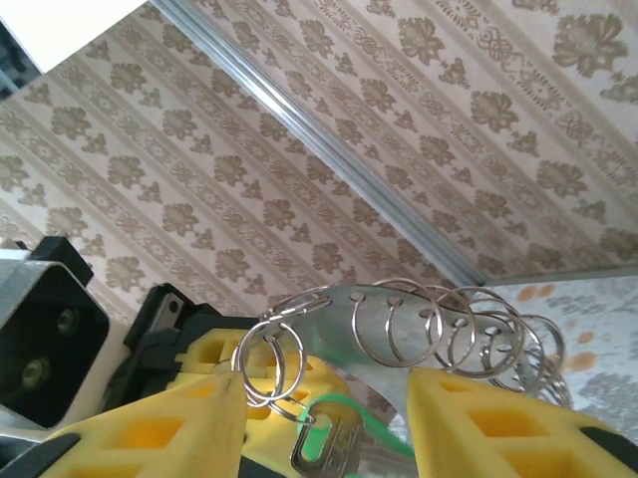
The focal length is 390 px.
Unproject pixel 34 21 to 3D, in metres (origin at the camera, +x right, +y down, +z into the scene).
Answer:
(-1.268, -0.959, 1.701)

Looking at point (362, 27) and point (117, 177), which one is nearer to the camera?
point (362, 27)

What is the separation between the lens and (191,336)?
0.160 m

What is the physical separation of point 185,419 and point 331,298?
1.89 inches

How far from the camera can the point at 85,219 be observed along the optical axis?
711mm

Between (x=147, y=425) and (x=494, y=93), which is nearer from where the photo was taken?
(x=147, y=425)

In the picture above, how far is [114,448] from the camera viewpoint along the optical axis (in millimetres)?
61

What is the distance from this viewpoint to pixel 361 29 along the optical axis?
56.2cm

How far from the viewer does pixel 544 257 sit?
0.683 meters

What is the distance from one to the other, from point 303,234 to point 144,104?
41.2 centimetres

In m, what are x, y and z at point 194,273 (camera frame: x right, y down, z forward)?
(-0.245, 0.067, 0.750)

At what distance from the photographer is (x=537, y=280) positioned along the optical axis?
0.695m

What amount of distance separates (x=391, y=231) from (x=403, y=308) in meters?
0.781

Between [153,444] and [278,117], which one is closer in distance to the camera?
[153,444]

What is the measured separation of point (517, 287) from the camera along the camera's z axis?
0.720m

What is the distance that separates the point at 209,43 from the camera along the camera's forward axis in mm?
800

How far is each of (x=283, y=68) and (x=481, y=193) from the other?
1.452 feet

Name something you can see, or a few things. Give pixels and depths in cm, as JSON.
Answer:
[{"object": "thin metal strip", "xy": [382, 344], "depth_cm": 11.0}]
